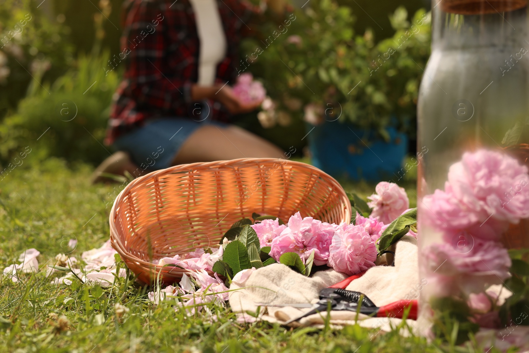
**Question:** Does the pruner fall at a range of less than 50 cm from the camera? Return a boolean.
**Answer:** False

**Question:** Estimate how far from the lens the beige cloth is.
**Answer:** 82.7 cm

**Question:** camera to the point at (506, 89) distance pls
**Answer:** 69.5 cm

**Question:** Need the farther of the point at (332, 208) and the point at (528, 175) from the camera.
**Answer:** The point at (332, 208)

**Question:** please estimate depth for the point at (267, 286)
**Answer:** 82.6 cm

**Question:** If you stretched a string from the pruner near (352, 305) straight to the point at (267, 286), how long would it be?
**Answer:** 10.3 cm

